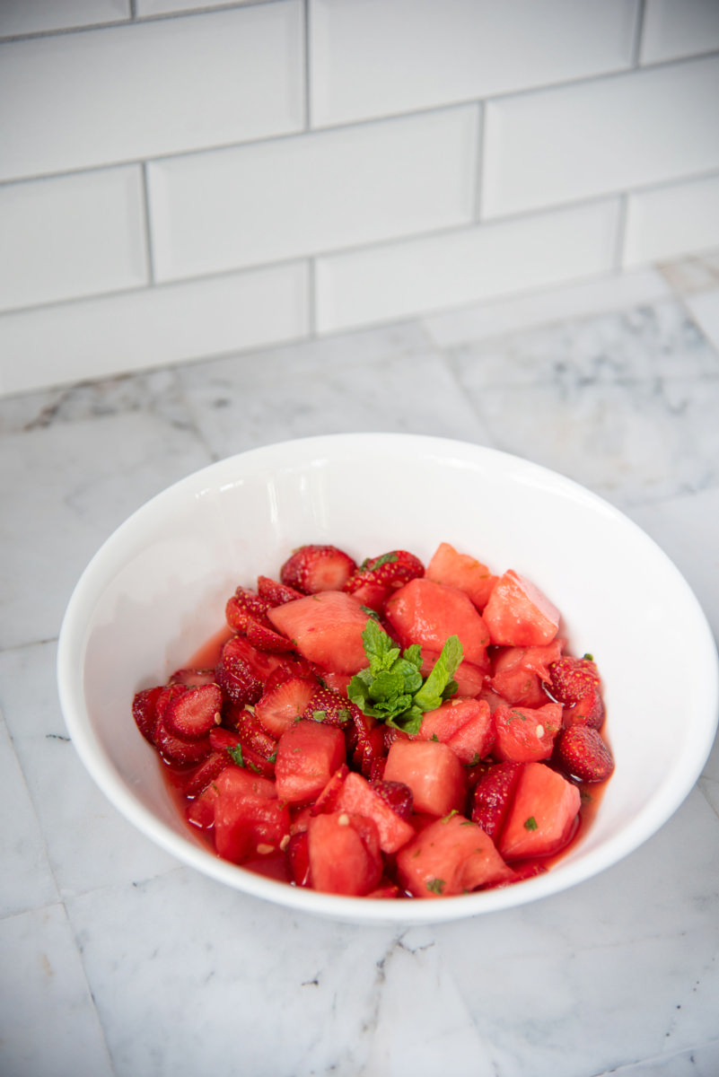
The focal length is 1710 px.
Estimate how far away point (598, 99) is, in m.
0.814
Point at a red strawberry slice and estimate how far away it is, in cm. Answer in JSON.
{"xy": [495, 797], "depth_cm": 56.8}
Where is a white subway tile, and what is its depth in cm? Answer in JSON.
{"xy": [313, 193], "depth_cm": 79.2}
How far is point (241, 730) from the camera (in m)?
0.601
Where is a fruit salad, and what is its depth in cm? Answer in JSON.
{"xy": [384, 727], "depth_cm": 59.4}
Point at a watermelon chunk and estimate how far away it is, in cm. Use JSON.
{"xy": [451, 860], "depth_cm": 54.6}
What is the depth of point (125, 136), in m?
0.739
